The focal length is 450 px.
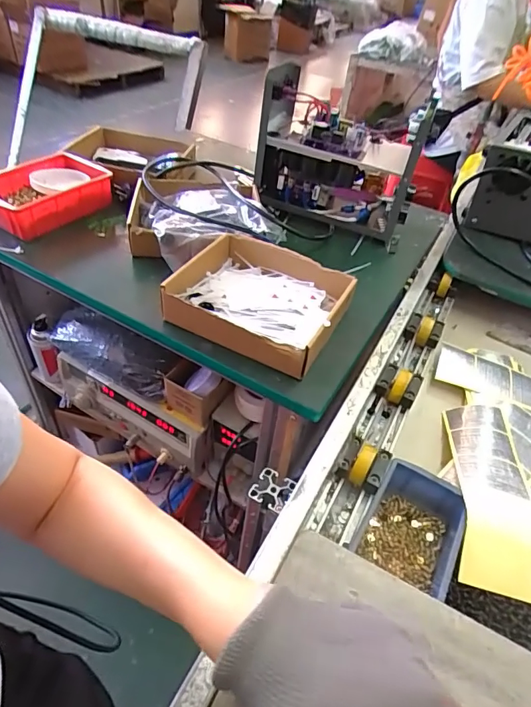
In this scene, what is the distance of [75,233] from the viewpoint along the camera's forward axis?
777 millimetres

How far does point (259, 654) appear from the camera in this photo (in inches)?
8.10

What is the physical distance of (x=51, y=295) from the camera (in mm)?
1003

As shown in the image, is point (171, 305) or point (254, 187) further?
point (254, 187)

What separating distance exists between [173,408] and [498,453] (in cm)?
51.0

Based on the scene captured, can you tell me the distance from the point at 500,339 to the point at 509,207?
10.64 inches

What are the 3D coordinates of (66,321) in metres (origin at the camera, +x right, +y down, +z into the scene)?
(-0.388, -0.061, 0.872)

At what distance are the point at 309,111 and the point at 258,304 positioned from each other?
41.8 cm

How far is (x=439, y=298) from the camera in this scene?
834mm

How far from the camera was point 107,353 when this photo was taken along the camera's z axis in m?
0.824

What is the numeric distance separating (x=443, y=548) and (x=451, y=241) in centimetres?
61.3

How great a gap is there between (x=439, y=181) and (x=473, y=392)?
1729 mm

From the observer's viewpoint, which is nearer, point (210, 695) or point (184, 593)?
point (184, 593)

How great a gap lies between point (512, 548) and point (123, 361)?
2.129 ft

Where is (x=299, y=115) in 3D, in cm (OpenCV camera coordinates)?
(6.3, -45.0, 84.7)

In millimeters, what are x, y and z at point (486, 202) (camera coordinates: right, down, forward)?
(434, -296, 879)

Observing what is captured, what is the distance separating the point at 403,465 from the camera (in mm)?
519

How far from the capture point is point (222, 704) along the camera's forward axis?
0.320 metres

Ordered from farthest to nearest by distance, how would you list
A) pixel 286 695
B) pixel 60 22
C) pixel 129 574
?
1. pixel 60 22
2. pixel 129 574
3. pixel 286 695

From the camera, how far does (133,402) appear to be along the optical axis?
32.96 inches

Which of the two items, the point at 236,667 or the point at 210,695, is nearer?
the point at 236,667

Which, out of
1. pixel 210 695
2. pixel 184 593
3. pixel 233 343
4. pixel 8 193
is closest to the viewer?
pixel 184 593

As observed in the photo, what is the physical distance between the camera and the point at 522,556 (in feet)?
1.486
